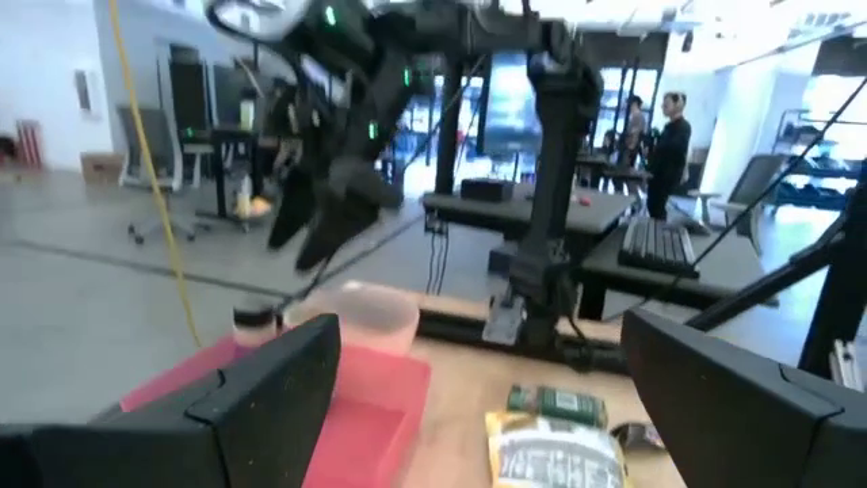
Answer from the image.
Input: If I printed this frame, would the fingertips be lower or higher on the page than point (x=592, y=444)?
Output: higher
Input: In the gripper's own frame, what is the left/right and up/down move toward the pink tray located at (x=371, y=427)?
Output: left by 0.08 m, down by 0.30 m
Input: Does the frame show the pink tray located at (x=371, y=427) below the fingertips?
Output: yes
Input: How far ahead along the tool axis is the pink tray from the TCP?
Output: 0.29 m
